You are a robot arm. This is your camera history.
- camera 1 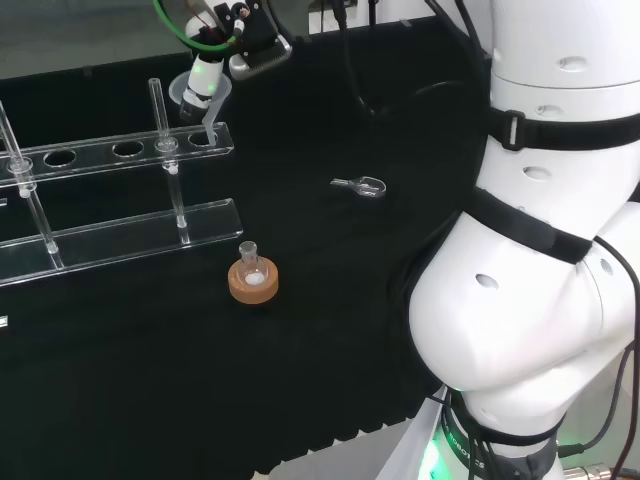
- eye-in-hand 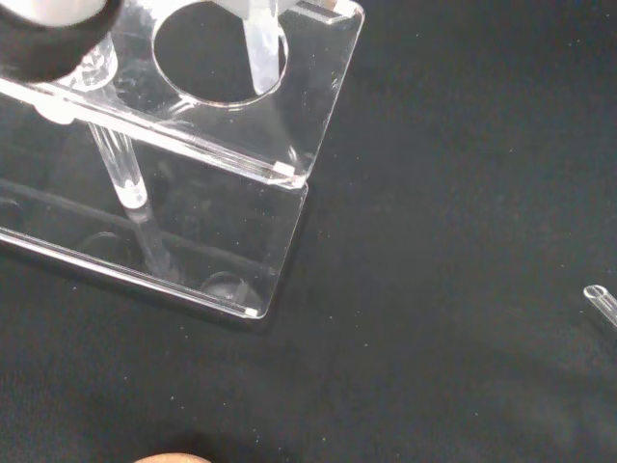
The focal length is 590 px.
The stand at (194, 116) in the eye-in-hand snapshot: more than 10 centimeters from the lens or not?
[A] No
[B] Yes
[B]
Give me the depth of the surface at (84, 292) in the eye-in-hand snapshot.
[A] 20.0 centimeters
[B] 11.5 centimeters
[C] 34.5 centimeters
[C]
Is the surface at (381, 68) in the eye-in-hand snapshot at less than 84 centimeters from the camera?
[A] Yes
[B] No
[A]
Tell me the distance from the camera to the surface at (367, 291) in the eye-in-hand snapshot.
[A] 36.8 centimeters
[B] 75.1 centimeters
[A]
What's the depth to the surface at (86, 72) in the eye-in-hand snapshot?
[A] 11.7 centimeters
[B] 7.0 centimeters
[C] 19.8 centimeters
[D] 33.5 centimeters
[C]
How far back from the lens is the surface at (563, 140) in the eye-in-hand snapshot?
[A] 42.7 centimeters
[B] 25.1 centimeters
[A]
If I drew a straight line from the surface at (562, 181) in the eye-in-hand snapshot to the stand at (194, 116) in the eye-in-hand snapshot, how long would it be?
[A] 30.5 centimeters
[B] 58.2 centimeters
[A]
